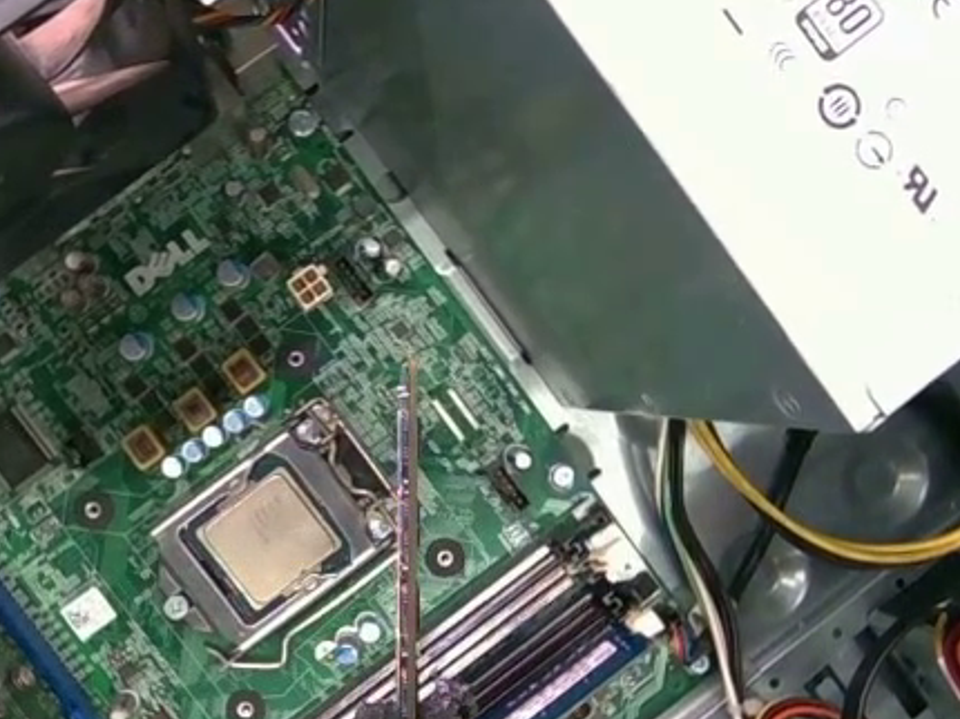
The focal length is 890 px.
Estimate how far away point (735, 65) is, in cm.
12.8
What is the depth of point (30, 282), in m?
0.26
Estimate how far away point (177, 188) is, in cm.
26.5
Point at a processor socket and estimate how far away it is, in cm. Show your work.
Pixel: (275, 537)
Endpoints: (192, 601), (370, 460)
Apparent span = sqrt((370 - 192)^2 + (601 - 460)^2) = 227 px
Actual span: about 6.7 cm
Depth = focal length * actual span / apparent span = 890 * 6.7 / 227 = 26.3 cm
